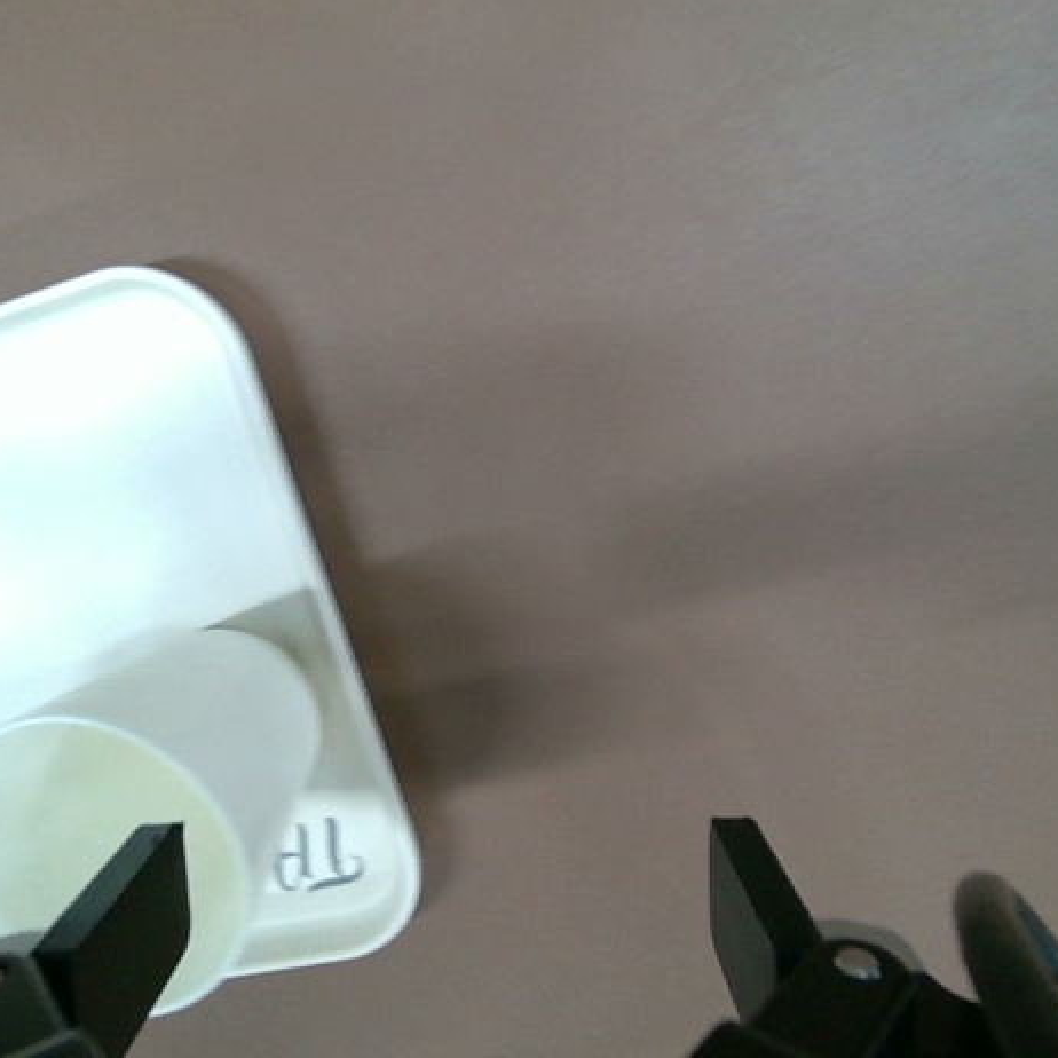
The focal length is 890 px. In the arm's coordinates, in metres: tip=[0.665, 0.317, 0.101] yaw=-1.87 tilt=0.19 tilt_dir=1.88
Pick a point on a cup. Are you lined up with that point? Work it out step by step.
Cup: at (198, 736)
Spot straight below the gripper: (520, 635)
Error right in the picture ~ -0.069 m
Error up in the picture ~ -0.004 m
Picture right, in the arm's axes = (cos(yaw), sin(yaw)) = (cos(-1.87), sin(-1.87)) = (-0.295, -0.956)
Picture up, in the arm's axes = (-sin(yaw), cos(yaw)) = (0.956, -0.295)
Move = error right * picture right + error up * picture up = -0.069 * (-0.295, -0.956) + (-0.004) * (0.956, -0.295) = (0.017, 0.067) m
Goal = tip + move = (0.665, 0.317) + (0.017, 0.067) = (0.682, 0.384) m
Length of the move = sqrt(0.017**2 + 0.067**2) = 0.069 m
Lined up (within 0.02 m)? 0.069 >= 0.02, so no
